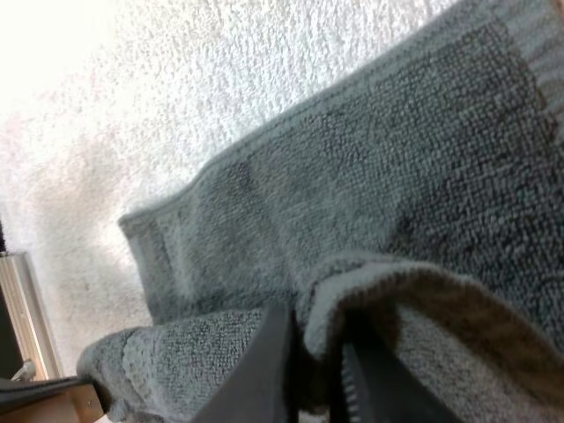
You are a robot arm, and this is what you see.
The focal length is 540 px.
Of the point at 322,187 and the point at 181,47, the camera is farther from the point at 181,47.
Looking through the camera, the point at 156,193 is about 31 cm away.
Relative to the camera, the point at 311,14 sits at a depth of 20 cm.
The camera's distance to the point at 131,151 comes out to 32 cm.
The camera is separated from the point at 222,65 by 24 cm.
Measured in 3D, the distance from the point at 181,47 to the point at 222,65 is 3 cm.
